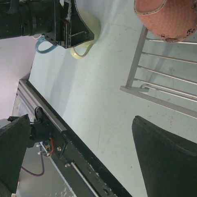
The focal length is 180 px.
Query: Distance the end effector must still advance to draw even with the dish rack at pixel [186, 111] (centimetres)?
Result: Roughly 4.4 centimetres ahead of the tips.
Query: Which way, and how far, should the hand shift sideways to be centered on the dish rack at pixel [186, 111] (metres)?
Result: Close to 0.130 metres right.
